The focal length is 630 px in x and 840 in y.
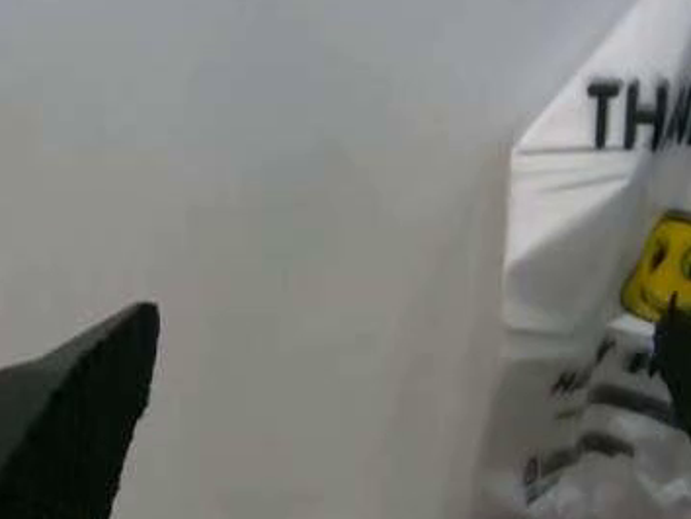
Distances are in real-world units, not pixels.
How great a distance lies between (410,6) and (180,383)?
0.821 ft

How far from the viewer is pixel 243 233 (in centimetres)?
43.3

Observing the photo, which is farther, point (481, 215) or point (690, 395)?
point (481, 215)

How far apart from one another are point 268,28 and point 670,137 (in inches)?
10.38

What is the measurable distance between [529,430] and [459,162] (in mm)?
147

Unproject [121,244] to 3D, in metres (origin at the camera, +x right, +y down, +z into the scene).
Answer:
(-0.150, -0.007, 0.429)

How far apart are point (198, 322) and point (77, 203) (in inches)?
3.86

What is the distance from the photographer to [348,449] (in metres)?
0.483

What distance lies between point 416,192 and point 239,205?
0.393ft

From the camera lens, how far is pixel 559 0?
0.412 metres

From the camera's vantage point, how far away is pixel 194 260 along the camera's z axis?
1.429ft

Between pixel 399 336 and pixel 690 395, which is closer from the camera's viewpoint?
pixel 690 395

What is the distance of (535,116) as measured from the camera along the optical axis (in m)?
0.429

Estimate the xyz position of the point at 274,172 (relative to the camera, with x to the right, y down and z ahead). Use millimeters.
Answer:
(-47, -42, 425)

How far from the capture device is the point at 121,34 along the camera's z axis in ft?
1.300

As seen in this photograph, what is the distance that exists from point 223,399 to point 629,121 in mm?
308

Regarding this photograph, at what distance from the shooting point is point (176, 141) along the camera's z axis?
414 mm

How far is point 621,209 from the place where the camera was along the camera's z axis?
15.76 inches

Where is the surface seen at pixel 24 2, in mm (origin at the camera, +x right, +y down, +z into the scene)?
(-191, -114, 388)

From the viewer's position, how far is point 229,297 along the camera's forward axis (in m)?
0.444

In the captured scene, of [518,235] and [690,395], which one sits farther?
[518,235]
